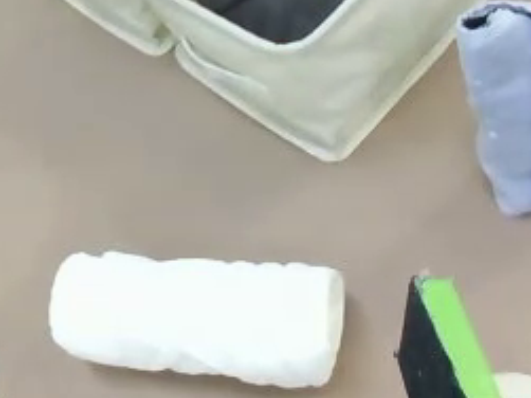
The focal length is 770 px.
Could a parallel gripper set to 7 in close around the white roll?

Yes

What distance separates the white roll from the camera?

19.5 in

